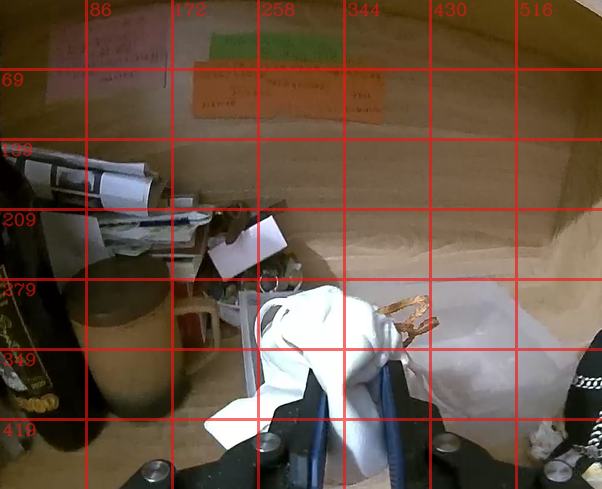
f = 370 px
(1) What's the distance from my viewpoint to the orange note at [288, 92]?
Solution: 35.4 cm
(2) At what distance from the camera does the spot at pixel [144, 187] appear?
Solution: 24.6 cm
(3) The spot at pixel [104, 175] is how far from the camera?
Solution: 23.4 cm
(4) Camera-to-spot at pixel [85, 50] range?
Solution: 29.2 cm
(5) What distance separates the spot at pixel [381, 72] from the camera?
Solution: 35.6 cm
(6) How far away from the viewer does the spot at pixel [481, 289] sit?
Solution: 33.8 cm
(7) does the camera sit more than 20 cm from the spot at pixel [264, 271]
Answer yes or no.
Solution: yes
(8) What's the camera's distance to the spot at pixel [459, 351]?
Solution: 34.0 cm
